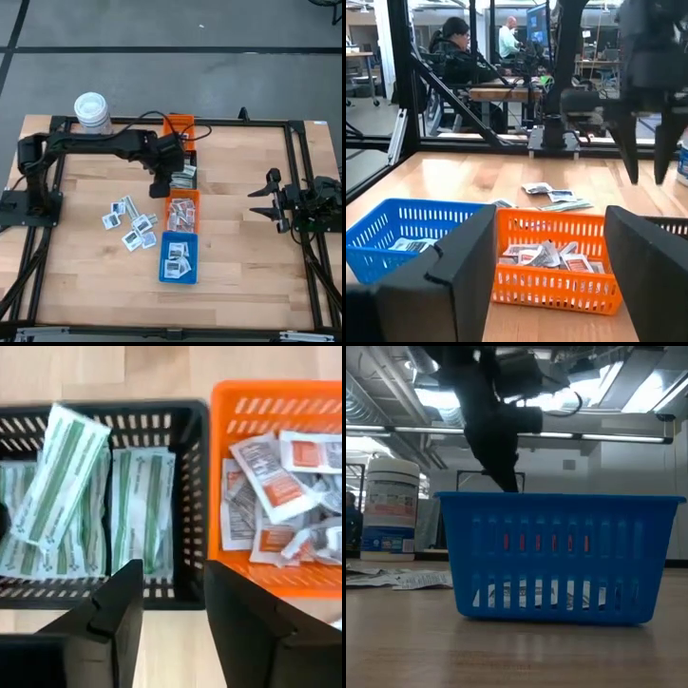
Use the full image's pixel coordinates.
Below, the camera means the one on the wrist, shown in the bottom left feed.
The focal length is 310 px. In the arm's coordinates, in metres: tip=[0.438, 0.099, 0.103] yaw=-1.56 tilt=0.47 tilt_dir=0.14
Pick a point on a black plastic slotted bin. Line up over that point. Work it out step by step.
Black plastic slotted bin: pixel (125, 431)
Going straight down, the gripper lands at: (173, 565)
Error right in the picture ~ -0.028 m
Error up in the picture ~ 0.081 m
Picture right, in the arm's axes = (cos(yaw), sin(yaw)) = (cos(-1.56), sin(-1.56)) = (0.011, -1.000)
Picture up, in the arm's axes = (-sin(yaw), cos(yaw)) = (1.000, 0.011)
Move = error right * picture right + error up * picture up = -0.028 * (0.011, -1.000) + 0.081 * (1.000, 0.011) = (0.081, 0.029) m
Goal = tip + move = (0.438, 0.099) + (0.081, 0.029) = (0.519, 0.128) m
Distance to move = sqrt(0.081**2 + 0.029**2) = 0.086 m
Lined up already (within 0.02 m)? 0.086 >= 0.02, so no
